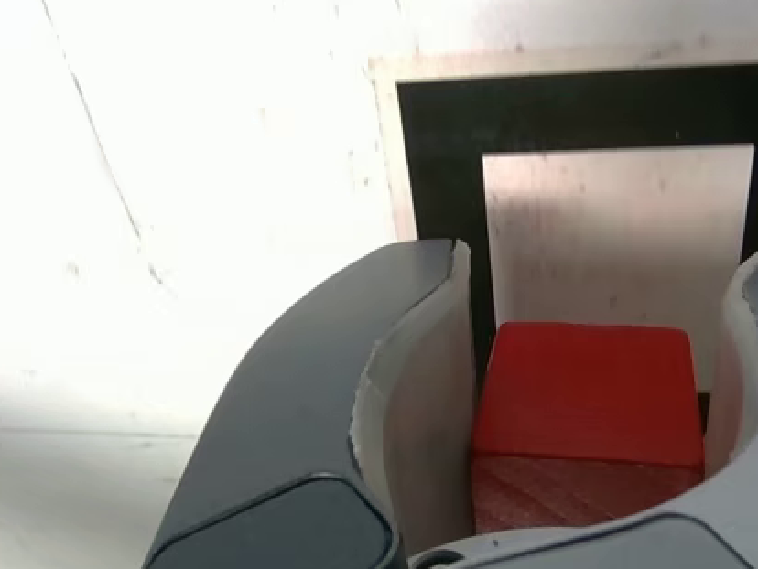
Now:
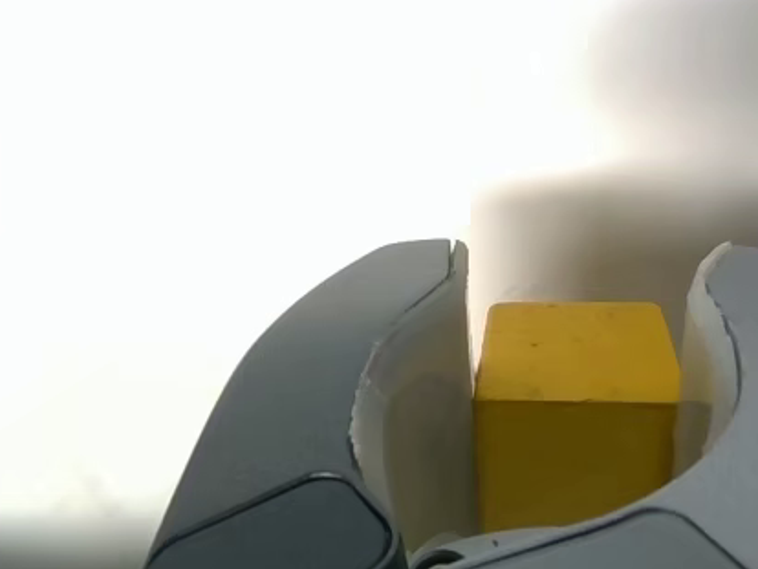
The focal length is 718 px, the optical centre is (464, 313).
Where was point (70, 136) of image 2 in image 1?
out of view
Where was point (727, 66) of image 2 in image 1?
out of view
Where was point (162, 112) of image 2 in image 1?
out of view
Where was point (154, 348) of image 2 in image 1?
out of view
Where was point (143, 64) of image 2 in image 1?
out of view
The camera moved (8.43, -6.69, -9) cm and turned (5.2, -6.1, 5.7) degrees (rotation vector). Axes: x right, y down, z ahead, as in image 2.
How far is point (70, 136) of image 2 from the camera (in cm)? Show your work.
In image 1: out of view, so can't triangulate
Depth ≈ 21.5 cm
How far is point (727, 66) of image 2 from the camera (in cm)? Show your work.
In image 1: out of view, so can't triangulate
Depth ≈ 17.4 cm
